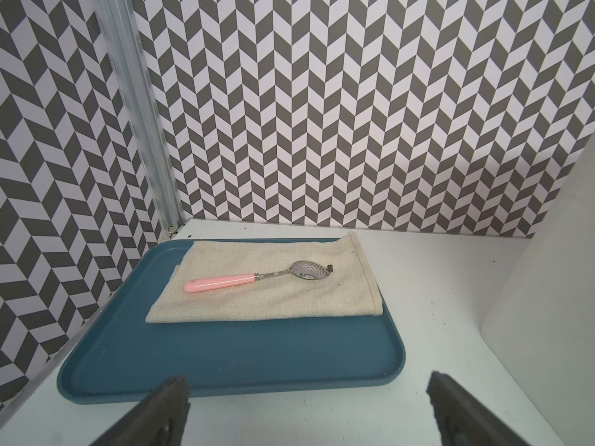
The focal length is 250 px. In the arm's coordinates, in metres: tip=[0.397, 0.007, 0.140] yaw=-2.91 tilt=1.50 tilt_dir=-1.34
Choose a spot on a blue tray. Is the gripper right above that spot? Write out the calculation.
Blue tray: pixel (304, 354)
Going straight down, the gripper lands: below the picture
Gap right in the picture: about 0.012 m
Gap up in the picture: about 0.103 m
Picture right, in the arm's axes = (cos(yaw), sin(yaw)) = (cos(-2.91), sin(-2.91)) = (-0.973, -0.230)
Picture up, in the arm's axes = (-sin(yaw), cos(yaw)) = (0.230, -0.973)
Move = gap right * picture right + gap up * picture up = 0.012 * (-0.973, -0.230) + 0.103 * (0.230, -0.973) = (0.012, -0.103) m
New position = tip + move = (0.397, 0.007) + (0.012, -0.103) = (0.409, -0.096) m
Distance to move = sqrt(0.012^2 + (-0.103)^2) = 0.104 m
Lined up (within 0.02 m)? 0.104 >= 0.02, so no
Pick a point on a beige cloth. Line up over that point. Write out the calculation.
Beige cloth: pixel (344, 294)
Going straight down, the gripper lands: below the picture
Gap right in the picture: about 0.061 m
Gap up in the picture: about 0.166 m
Picture right, in the arm's axes = (cos(yaw), sin(yaw)) = (cos(-2.91), sin(-2.91)) = (-0.973, -0.230)
Picture up, in the arm's axes = (-sin(yaw), cos(yaw)) = (0.230, -0.973)
Move = gap right * picture right + gap up * picture up = 0.061 * (-0.973, -0.230) + 0.166 * (0.230, -0.973) = (-0.021, -0.176) m
New position = tip + move = (0.397, 0.007) + (-0.021, -0.176) = (0.376, -0.169) m
Distance to move = sqrt((-0.021)^2 + (-0.176)^2) = 0.177 m
Lined up before moving (within 0.02 m)? 0.177 >= 0.02, so no
